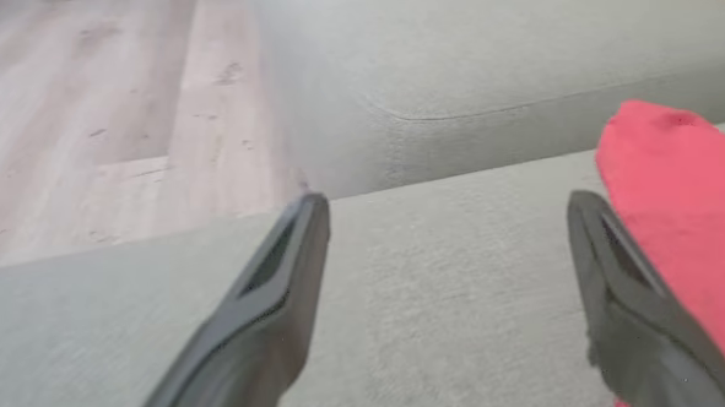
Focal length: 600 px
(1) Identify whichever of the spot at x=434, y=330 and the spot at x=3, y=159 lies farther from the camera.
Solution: the spot at x=3, y=159
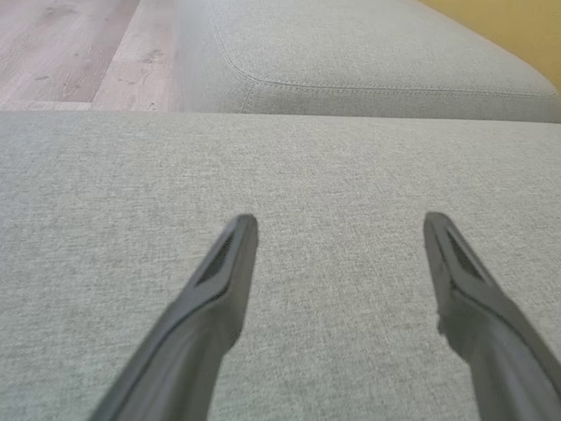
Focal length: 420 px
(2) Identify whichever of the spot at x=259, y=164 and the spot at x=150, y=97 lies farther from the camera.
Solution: the spot at x=150, y=97
